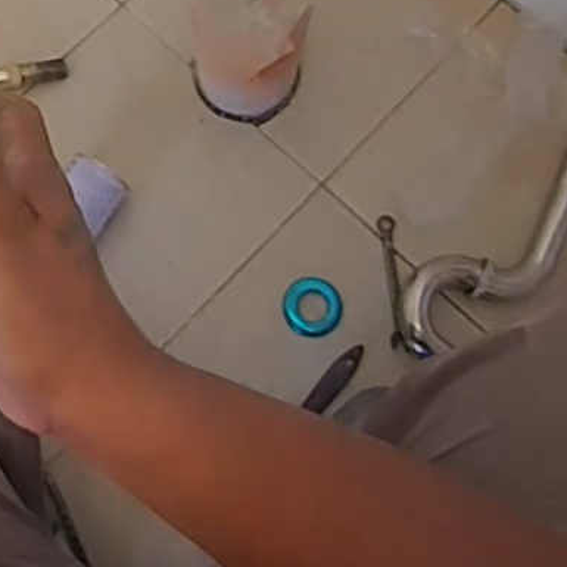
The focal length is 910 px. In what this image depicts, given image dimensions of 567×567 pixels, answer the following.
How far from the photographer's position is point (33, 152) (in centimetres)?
34.7

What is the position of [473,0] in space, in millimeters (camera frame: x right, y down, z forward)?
(213, -318, 1019)

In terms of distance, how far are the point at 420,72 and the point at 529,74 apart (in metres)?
0.113

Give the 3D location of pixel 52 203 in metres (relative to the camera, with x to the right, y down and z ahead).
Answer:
(-0.084, -0.029, 0.327)

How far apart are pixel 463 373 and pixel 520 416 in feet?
0.161

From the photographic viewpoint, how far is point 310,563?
354 millimetres

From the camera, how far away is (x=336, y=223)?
3.191 feet

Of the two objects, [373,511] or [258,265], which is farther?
[258,265]

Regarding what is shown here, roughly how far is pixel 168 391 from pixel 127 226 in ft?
2.078

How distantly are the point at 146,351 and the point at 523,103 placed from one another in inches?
29.06

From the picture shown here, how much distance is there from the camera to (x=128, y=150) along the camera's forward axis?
3.114 feet

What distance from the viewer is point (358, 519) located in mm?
359

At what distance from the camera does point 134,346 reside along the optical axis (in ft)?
1.102

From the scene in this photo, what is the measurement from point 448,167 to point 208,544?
2.274 ft

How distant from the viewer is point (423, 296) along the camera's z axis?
923 millimetres

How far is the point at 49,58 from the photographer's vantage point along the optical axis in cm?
96.1

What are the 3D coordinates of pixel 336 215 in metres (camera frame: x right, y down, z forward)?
(0.055, -0.073, 0.975)

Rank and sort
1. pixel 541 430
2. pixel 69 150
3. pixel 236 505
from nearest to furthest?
pixel 236 505 < pixel 541 430 < pixel 69 150

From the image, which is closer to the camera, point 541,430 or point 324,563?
point 324,563

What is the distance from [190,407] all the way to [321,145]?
69.2 centimetres

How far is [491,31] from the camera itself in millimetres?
1007

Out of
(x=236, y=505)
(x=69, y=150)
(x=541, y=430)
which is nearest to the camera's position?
(x=236, y=505)

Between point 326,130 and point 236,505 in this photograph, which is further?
point 326,130
